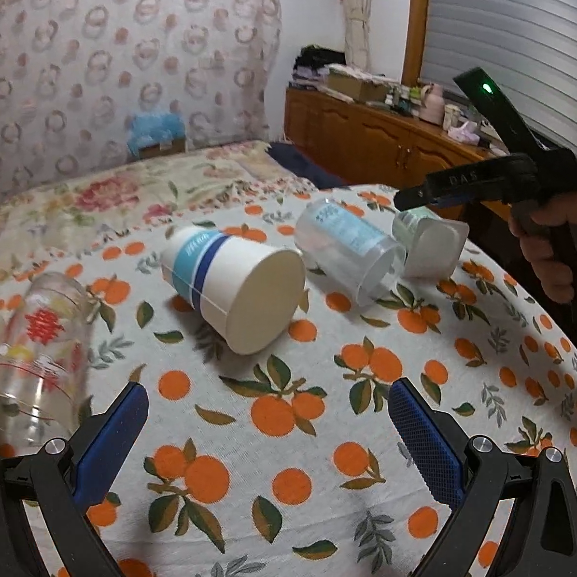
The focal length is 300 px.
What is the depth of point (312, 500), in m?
0.131
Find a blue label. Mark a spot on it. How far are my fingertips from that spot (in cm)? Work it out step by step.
Where the fingertips would meet: pixel (267, 375), depth ~ 13.1 cm
Blue label: pixel (194, 257), depth ~ 18.3 cm
Forward = object depth - fingertip depth = 18.3 - 13.1 = 5.2 cm
Right of the fingertips ~ -4.6 cm
Down from the fingertips ~ -6.1 cm
Straight-line distance = sqrt(forward**2 + right**2 + down**2) = sqrt(5.2**2 + (-4.6)**2 + (-6.1)**2) = 9.2 cm
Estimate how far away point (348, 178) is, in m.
1.661
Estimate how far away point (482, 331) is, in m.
0.218
